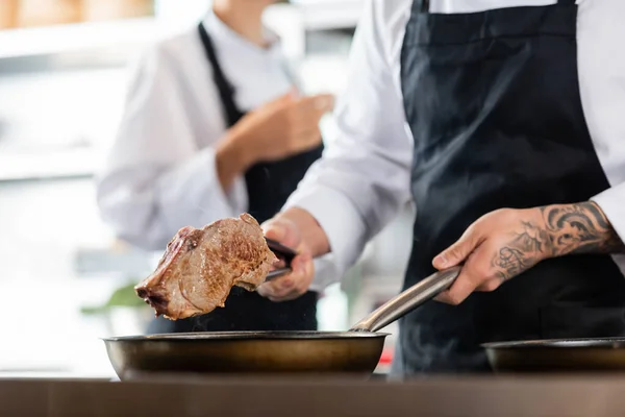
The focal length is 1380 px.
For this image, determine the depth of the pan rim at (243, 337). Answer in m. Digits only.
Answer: 1.298
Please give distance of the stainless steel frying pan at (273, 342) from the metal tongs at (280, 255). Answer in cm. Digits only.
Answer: 45.5
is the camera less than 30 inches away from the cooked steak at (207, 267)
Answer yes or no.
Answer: No
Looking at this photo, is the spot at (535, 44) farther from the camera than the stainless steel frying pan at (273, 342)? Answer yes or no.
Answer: Yes
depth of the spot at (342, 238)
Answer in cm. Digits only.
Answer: 195.9
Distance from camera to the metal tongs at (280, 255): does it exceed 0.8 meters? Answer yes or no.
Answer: Yes
